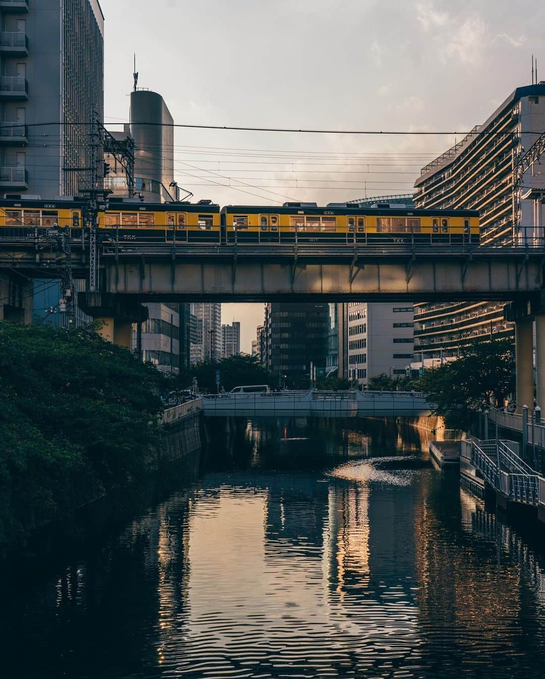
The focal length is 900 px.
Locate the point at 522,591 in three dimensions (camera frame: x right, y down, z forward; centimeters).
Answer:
(850, 861, 3069)

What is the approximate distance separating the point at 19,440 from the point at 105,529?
13348 mm

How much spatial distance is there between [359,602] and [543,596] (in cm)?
630

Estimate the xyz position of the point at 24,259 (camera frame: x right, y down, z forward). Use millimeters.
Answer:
(-16492, -5318, 59875)

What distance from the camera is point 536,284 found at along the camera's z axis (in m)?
62.1

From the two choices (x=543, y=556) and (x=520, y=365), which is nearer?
(x=543, y=556)

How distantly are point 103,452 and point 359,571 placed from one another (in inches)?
504

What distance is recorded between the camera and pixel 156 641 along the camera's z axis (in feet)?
82.0

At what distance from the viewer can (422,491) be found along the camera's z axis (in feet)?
185

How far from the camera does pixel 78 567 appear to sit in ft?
113

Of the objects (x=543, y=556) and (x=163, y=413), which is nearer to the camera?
(x=543, y=556)

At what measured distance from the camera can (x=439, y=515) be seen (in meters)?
47.2

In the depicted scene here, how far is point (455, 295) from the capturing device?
209 ft

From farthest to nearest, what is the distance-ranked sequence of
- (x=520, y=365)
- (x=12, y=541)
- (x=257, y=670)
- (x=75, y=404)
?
(x=520, y=365) → (x=75, y=404) → (x=12, y=541) → (x=257, y=670)

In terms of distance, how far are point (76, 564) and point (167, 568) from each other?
12.0ft

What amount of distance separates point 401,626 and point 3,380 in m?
17.0

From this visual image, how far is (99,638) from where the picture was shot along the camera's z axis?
83.1 feet

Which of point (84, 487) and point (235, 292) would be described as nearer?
point (84, 487)

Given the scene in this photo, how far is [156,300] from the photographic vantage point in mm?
65562

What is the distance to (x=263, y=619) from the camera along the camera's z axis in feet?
88.4

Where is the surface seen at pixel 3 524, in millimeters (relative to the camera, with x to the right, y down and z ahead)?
(-8530, 5860, 28531)

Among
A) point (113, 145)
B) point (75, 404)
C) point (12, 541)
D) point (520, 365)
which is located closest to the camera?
point (12, 541)

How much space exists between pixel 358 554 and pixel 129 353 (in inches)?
790
